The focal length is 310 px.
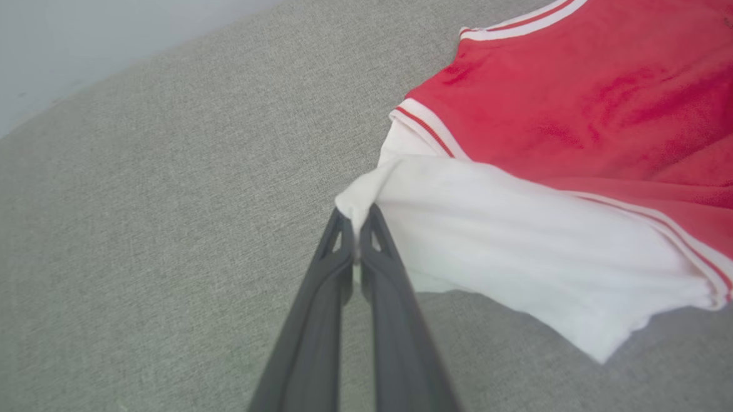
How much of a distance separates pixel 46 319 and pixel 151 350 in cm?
8.5

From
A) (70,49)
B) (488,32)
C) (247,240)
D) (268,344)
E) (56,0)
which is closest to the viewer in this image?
(268,344)

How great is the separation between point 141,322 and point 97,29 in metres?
0.39

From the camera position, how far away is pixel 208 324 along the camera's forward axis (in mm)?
167

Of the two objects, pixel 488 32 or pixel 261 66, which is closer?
pixel 488 32

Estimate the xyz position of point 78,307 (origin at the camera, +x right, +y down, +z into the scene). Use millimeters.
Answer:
(-176, 62, 183)

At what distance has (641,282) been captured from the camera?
0.408 ft

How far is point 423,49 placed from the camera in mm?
216

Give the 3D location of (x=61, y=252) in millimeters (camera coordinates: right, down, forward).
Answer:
(-204, 32, 199)

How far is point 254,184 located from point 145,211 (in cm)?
7.6

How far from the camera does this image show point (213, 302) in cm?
17.1

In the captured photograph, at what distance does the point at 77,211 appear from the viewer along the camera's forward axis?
20.9 centimetres

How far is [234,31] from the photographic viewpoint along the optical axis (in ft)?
0.86

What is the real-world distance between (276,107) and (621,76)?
22.3 centimetres

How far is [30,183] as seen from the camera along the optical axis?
230mm

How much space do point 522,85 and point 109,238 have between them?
280 mm

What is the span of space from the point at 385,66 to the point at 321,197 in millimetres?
108

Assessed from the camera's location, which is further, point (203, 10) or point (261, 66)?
point (203, 10)

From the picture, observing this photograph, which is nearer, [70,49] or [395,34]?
[395,34]

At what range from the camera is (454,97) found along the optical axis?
0.18 metres

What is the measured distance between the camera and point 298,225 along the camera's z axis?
0.588 ft

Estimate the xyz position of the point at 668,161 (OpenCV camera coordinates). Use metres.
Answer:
(0.159, -0.023, 0.152)

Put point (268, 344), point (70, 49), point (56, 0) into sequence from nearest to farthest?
1. point (268, 344)
2. point (56, 0)
3. point (70, 49)
